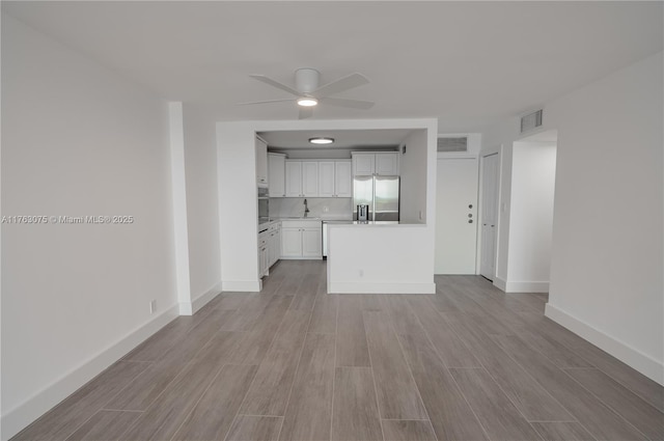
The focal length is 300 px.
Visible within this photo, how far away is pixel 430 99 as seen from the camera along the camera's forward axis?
11.0 ft

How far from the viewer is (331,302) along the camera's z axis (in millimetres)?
4086

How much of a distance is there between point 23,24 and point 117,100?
814mm

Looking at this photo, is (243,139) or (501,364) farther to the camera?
(243,139)

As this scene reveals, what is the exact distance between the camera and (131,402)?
2.08 m

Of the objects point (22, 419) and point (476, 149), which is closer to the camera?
point (22, 419)

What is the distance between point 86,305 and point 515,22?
3.60 meters

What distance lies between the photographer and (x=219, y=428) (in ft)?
6.06

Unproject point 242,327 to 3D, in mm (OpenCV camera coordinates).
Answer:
(-993, 1182, 3299)

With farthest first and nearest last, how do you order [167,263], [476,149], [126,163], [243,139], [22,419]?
[476,149], [243,139], [167,263], [126,163], [22,419]

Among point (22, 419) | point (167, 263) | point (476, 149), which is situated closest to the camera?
point (22, 419)

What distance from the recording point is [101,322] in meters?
2.45

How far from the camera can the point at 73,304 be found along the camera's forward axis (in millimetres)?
2197

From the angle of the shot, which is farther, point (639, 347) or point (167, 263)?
point (167, 263)

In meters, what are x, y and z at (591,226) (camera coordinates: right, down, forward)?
(2.51, 0.06, 2.88)

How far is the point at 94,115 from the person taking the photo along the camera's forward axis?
94.7 inches

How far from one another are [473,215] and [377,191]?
197cm

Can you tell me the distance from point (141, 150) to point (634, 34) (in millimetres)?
4093

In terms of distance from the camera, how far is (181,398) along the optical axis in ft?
6.93

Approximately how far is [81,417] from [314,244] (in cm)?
507

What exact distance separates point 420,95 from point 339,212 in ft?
14.3

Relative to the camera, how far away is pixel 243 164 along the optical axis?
4426mm

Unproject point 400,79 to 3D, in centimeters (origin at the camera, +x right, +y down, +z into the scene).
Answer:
(64, -131, 276)
